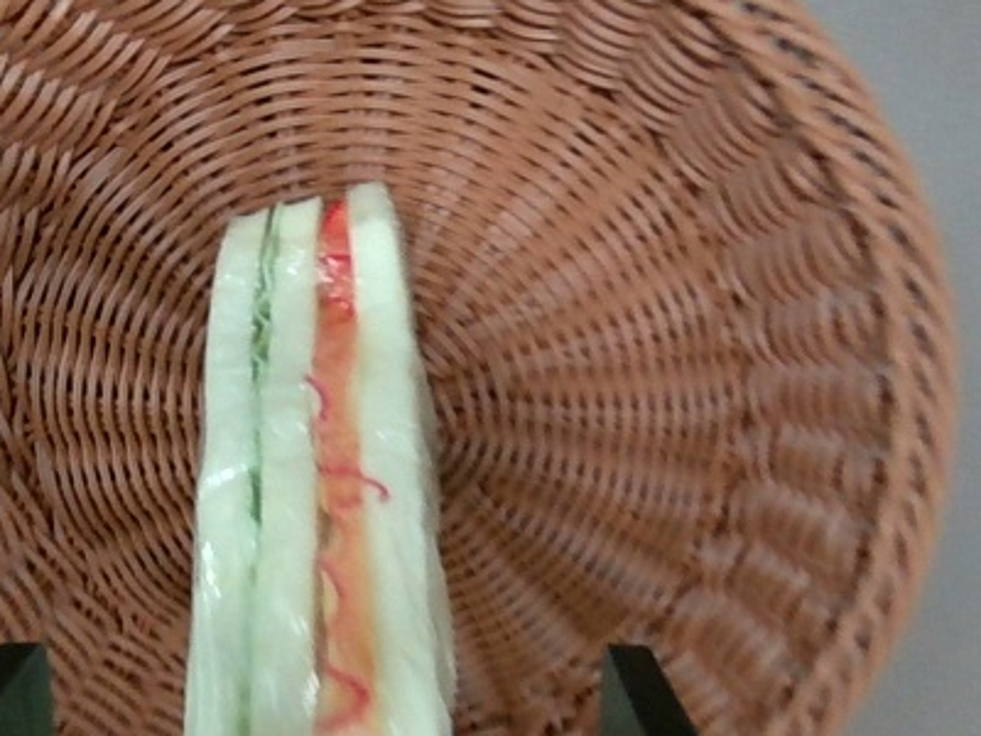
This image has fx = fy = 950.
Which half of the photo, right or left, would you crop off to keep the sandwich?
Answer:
right
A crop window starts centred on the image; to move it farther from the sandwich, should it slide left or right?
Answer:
right
